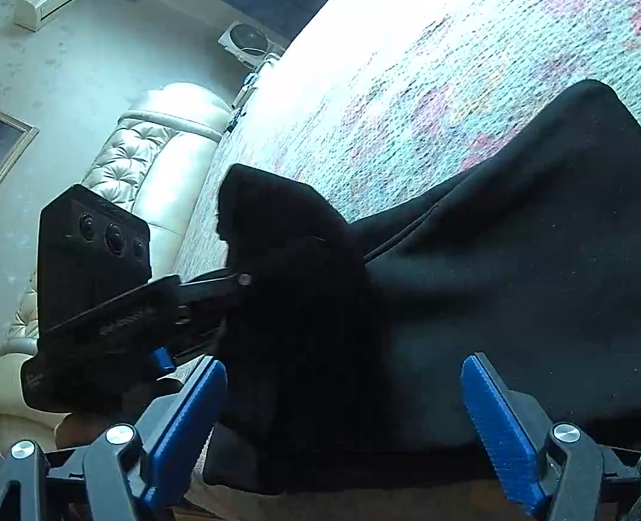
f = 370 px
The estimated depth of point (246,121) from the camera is 1423 mm.
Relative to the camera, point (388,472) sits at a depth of 189 mm.
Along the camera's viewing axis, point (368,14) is 641 mm out.
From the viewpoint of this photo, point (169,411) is 85 mm away.
